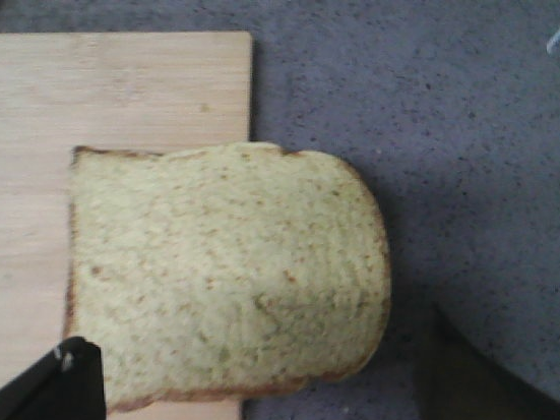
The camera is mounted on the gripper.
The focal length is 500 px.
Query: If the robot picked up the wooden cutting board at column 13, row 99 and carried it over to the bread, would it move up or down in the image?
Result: Down.
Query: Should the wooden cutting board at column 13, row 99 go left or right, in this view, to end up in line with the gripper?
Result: Right.
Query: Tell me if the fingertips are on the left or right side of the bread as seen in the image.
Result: Right.
